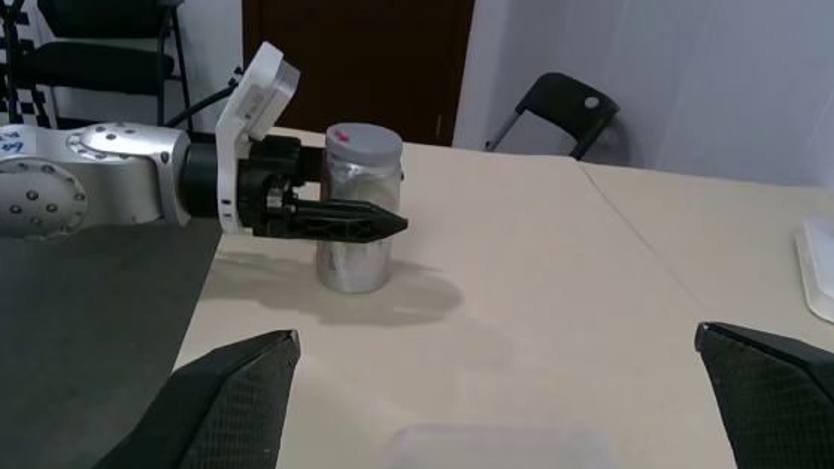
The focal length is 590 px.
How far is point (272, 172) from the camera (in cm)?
34.1
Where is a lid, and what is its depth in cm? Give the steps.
Pixel: (364, 144)
Opposite edges: (325, 138), (402, 149)
Span in pixels = √((402 - 325)² + (149 - 138)²) = 78 px
Real span ≈ 4.8 cm
Distance = focal length · real span / span in pixels = 590 · 4.8 / 78 = 36.3 cm
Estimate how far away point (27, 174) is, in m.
0.31
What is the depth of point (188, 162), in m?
0.34
